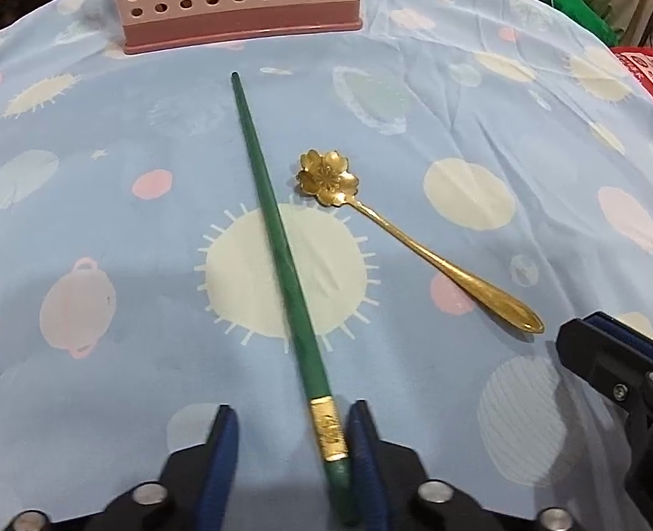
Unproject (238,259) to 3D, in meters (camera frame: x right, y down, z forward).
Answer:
(-0.033, -0.003, 0.155)

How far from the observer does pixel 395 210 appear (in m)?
0.176

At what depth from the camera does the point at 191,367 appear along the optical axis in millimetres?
129

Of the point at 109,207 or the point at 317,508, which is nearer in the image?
the point at 317,508

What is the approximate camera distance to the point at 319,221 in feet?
0.555

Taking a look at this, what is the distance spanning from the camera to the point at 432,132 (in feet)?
0.690

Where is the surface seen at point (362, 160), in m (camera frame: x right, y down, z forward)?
(0.017, -0.050, 0.193)

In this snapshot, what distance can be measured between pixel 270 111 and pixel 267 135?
0.021 meters

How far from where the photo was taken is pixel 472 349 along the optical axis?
0.463 ft

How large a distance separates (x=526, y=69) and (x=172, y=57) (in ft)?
0.864

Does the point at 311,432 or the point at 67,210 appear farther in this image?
the point at 67,210

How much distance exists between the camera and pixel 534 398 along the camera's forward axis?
13.1 centimetres

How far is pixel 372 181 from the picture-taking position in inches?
7.29

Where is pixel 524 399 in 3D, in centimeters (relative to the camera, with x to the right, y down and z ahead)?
(7.2, 4.6, 13.1)

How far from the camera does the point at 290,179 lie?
0.182 meters

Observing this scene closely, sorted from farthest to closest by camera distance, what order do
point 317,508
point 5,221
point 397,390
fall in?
point 5,221 → point 397,390 → point 317,508

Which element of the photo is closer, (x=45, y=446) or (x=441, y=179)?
(x=45, y=446)

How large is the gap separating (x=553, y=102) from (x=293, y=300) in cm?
24.0

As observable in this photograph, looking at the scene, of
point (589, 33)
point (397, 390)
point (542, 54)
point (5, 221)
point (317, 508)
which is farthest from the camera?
point (589, 33)

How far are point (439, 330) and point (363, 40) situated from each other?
222mm

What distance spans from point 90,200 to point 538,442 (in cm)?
21.1

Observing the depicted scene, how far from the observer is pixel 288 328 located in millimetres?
140

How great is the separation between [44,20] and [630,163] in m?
0.515
